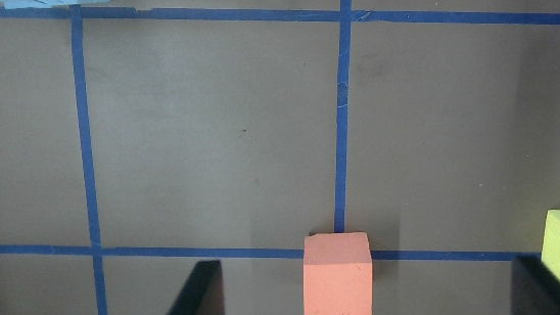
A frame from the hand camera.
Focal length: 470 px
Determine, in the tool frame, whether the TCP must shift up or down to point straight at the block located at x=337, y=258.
down
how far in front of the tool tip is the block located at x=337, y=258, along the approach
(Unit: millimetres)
roughly 249 millimetres
